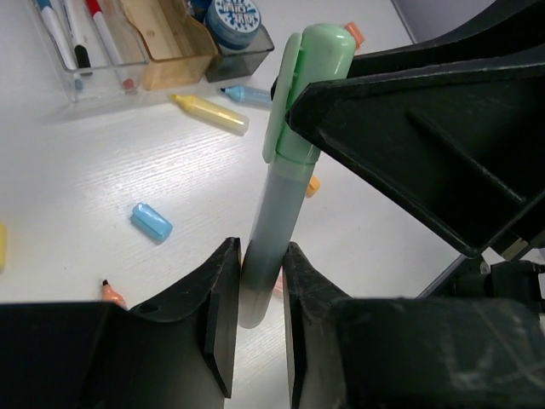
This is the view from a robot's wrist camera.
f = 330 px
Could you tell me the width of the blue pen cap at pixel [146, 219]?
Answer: 2.5 cm
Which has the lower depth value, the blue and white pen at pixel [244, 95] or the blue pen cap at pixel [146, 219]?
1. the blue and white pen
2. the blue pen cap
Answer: 2. the blue pen cap
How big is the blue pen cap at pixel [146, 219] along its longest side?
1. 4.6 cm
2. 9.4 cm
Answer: 1. 4.6 cm
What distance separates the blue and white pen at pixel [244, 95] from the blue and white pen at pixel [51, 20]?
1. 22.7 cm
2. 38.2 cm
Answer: 1. 22.7 cm
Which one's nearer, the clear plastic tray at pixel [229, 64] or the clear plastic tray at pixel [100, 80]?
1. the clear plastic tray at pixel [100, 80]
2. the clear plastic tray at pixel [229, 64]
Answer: 1. the clear plastic tray at pixel [100, 80]
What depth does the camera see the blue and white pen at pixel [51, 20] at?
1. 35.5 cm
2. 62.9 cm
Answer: 1. 35.5 cm
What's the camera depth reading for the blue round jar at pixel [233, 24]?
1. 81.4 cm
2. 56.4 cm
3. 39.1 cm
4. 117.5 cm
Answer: 3. 39.1 cm
